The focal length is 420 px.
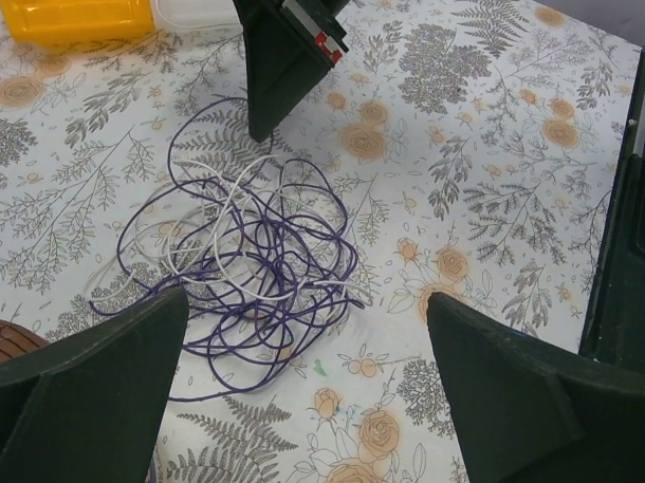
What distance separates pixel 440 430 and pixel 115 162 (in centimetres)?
32.5

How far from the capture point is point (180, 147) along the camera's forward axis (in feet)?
1.179

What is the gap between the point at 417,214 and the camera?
1.193 feet

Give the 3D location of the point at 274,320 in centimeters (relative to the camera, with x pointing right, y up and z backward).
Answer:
(-3.5, -5.7, -29.8)

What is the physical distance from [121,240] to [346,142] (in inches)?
8.46

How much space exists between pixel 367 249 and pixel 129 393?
0.835 feet

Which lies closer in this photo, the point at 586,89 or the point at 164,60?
the point at 164,60

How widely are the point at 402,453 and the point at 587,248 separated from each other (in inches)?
9.89

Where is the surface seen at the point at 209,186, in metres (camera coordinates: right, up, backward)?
(-0.094, 0.046, -0.344)

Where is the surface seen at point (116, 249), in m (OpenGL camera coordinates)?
(-0.150, -0.006, -0.296)

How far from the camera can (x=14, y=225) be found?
301 millimetres

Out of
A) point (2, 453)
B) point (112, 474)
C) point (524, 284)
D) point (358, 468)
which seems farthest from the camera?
point (524, 284)

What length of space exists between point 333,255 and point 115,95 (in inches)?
9.89

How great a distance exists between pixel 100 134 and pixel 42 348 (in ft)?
1.037

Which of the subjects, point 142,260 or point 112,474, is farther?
point 142,260

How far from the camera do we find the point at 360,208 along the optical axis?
357 millimetres

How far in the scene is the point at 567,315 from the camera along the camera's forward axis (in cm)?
33.8

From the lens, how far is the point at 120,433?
9.5cm

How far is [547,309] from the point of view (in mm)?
338

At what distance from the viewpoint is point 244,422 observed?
26.2 cm

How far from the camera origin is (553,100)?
0.470 metres

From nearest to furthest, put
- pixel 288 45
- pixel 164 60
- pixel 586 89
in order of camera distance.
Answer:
pixel 288 45, pixel 164 60, pixel 586 89

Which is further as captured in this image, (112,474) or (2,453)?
(112,474)
